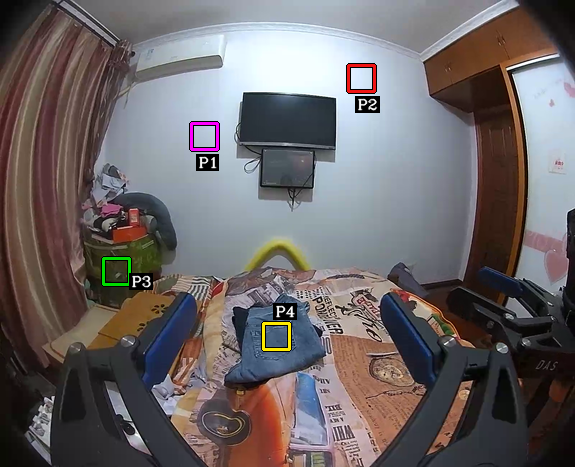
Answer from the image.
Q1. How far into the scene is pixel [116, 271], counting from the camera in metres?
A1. Approximately 1.22 m.

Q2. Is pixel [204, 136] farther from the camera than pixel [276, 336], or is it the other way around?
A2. Pixel [204, 136].

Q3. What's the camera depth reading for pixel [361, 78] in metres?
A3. Approximately 1.54 m.

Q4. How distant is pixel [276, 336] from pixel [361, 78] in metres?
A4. Approximately 2.04 m.

